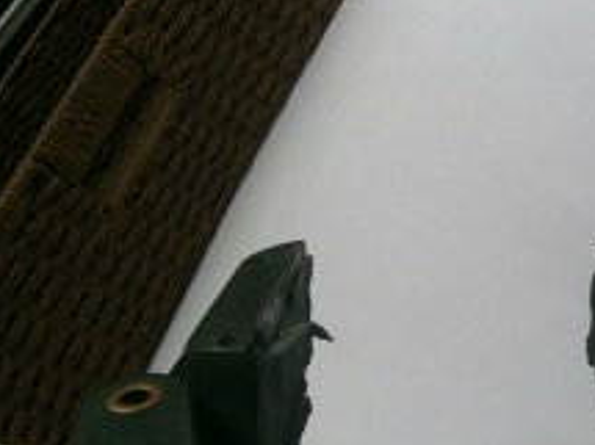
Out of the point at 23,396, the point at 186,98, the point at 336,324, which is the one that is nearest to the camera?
the point at 336,324

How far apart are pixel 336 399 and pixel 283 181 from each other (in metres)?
0.164

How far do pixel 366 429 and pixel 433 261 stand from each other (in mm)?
78

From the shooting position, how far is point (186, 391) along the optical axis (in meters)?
0.073

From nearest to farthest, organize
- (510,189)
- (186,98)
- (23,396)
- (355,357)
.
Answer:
(510,189) < (355,357) < (23,396) < (186,98)

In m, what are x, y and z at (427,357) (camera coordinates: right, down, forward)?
(0.054, 0.056, 0.241)

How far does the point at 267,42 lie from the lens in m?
0.424

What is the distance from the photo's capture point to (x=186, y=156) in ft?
1.326

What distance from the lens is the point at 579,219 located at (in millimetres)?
217

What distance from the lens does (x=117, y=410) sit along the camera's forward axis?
0.072m

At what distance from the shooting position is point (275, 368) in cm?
8.0

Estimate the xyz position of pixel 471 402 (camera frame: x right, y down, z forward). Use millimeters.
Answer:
(66, 68, 216)

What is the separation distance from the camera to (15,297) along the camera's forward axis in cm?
35.8

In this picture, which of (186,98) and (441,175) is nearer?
(441,175)

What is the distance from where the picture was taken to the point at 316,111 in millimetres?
401

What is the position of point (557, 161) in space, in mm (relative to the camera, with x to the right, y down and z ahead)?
(108, -26, 238)

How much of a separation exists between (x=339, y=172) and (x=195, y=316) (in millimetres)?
131

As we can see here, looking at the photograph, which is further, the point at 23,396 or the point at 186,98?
the point at 186,98

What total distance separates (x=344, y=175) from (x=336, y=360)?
11.3 centimetres

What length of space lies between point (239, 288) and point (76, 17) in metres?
0.578

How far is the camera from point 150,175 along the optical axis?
1.287 feet

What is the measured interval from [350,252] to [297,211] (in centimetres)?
6.3

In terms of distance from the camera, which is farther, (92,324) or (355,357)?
(92,324)
